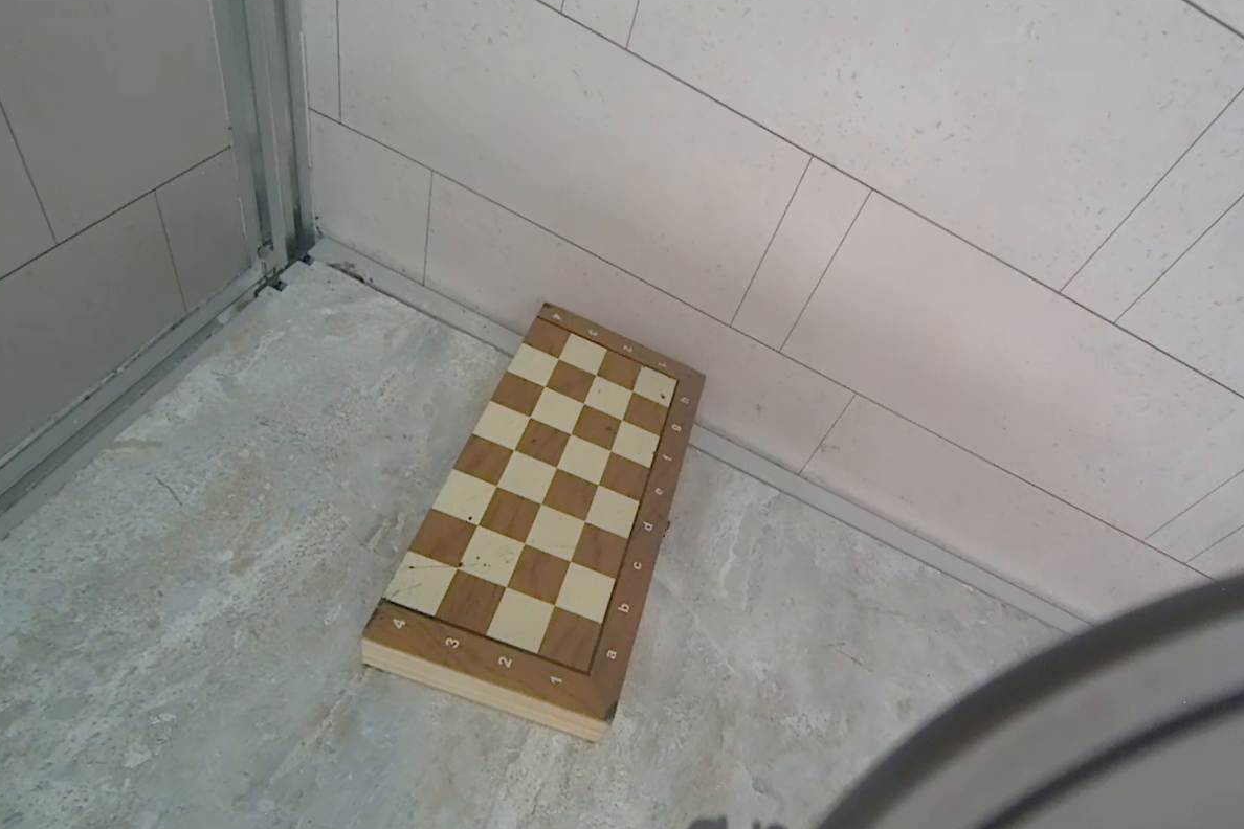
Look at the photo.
Edge to edge, the chessboard spans 119 mm.
The longest side of the chessboard is approximately 236 mm.
